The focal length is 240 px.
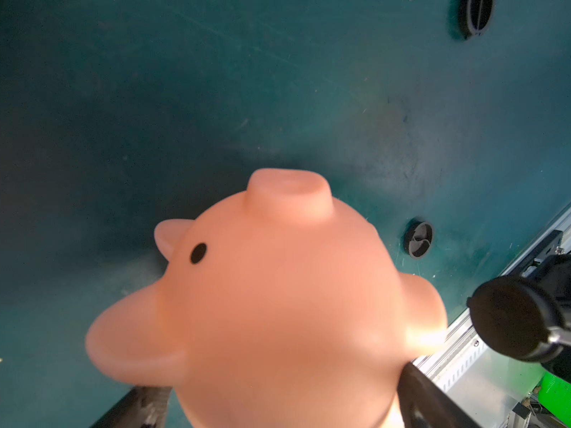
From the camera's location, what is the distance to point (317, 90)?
15.0cm

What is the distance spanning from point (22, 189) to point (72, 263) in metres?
0.04

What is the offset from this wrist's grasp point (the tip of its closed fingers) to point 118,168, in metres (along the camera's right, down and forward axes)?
(-0.078, -0.074, 0.020)

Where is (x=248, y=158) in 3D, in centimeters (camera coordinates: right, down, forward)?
(-2.2, -3.0, 14.0)

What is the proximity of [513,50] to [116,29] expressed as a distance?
31.6cm

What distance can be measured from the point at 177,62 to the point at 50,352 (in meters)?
0.15

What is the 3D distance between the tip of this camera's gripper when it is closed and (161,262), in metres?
0.08

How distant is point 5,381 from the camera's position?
11.3cm

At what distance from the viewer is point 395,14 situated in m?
0.16

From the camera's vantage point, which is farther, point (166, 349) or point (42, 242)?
point (42, 242)

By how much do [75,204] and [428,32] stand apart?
242mm

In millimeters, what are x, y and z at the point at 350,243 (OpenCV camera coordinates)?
(22, 9, 81)

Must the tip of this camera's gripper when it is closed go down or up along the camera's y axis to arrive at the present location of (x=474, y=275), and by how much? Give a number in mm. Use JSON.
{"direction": "down", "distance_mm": 23}

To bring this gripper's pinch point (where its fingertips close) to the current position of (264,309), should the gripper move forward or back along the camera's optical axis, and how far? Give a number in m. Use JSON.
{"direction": "back", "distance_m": 0.024}

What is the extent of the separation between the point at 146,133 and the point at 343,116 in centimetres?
11.8

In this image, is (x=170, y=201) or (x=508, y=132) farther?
(x=508, y=132)

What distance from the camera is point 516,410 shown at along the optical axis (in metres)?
0.62

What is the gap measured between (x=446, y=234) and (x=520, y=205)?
0.512 feet

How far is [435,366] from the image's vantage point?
334 mm

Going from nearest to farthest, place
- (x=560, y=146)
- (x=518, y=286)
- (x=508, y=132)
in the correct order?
(x=518, y=286), (x=508, y=132), (x=560, y=146)

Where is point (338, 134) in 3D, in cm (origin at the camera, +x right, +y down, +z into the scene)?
(3.6, -5.0, 16.5)

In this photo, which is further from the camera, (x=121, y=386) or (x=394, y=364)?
(x=121, y=386)

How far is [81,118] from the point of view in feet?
0.34

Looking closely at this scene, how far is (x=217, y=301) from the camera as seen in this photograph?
71 mm

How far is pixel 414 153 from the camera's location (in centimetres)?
20.4

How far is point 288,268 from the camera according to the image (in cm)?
7.3

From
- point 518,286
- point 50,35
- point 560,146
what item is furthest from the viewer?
point 560,146
